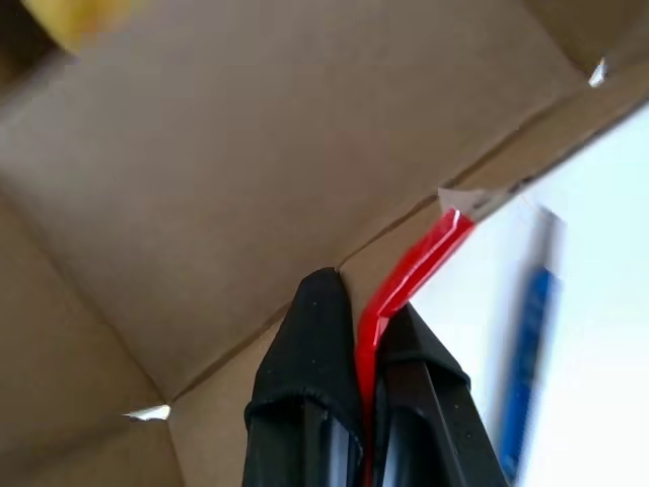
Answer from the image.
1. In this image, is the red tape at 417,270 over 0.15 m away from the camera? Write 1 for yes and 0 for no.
0
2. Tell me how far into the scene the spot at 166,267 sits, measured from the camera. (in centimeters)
Approximately 18.0 cm.
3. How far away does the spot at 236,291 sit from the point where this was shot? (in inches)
Approximately 6.9 in.
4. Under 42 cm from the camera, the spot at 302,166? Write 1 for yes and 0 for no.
1
